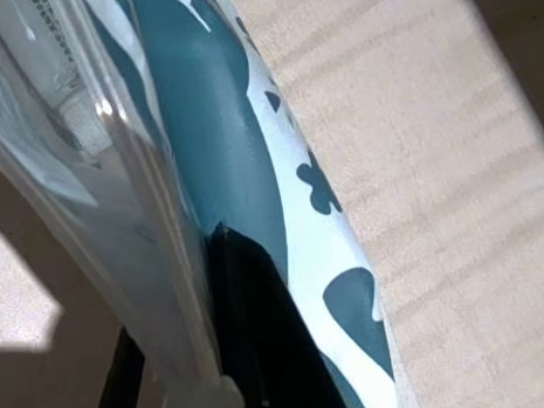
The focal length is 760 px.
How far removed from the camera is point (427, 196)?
231mm

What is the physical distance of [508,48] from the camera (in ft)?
0.804

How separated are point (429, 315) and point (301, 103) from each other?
72mm

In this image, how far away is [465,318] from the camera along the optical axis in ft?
0.744

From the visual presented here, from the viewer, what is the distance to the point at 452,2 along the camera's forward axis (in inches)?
9.60

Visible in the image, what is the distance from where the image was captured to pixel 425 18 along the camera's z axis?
0.241 m

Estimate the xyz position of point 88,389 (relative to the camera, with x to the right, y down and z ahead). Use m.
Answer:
(-0.051, 0.051, 0.201)

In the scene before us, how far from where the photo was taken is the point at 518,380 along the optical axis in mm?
227

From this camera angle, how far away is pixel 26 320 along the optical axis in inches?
7.84

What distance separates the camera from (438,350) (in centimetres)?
22.3

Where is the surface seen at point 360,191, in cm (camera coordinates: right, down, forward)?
(2.5, -0.4, 22.7)

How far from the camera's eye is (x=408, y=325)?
223 millimetres

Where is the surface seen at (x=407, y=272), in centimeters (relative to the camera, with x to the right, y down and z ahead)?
(3.8, 2.0, 22.6)
